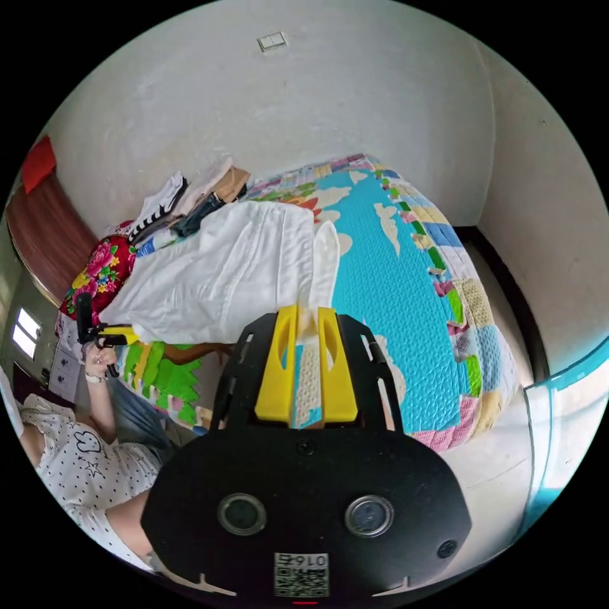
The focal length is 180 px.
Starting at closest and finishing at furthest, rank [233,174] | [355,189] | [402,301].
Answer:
[402,301] → [355,189] → [233,174]

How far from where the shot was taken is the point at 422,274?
27.3 cm

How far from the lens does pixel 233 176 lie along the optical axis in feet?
2.52

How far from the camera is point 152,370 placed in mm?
340

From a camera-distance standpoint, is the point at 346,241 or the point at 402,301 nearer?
the point at 402,301

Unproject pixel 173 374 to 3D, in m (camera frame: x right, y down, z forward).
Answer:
(-0.303, 0.146, 0.322)

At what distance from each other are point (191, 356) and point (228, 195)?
0.78 m

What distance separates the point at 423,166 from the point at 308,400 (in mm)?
1460

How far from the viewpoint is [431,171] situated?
0.84m

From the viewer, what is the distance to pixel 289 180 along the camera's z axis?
80.5cm

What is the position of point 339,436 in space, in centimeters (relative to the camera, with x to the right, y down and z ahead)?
(1.0, 4.0, 4.8)

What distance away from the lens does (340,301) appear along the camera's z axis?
29.5 cm

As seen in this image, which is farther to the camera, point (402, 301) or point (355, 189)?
point (355, 189)

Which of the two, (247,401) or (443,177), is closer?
(247,401)

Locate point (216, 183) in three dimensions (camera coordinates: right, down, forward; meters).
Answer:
(-0.454, -0.621, 0.688)

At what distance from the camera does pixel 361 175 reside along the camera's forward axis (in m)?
0.56

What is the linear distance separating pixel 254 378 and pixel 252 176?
4.177 feet

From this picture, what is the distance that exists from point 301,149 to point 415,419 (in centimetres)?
125.3

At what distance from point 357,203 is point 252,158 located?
2.858 ft

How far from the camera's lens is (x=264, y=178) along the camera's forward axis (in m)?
0.95

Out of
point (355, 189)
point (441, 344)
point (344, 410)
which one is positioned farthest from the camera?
point (355, 189)

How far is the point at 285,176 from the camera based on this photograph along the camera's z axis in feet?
2.84

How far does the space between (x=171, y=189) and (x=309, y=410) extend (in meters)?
1.33
